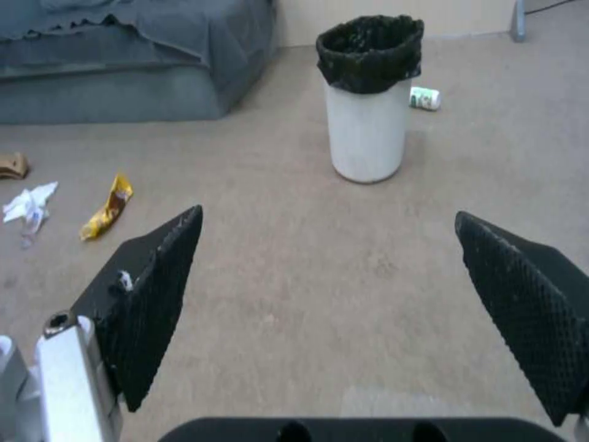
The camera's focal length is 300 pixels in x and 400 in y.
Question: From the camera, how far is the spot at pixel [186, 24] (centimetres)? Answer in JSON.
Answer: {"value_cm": 103.6}

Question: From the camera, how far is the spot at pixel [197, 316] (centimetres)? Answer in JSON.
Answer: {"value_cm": 57.8}

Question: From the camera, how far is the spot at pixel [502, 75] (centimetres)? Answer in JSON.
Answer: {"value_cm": 113.7}

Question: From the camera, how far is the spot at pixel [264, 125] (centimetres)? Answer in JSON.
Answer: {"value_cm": 110.4}

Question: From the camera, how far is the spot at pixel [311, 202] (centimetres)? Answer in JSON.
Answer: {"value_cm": 77.3}

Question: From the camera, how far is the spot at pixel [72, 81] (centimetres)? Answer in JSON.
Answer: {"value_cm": 126.3}

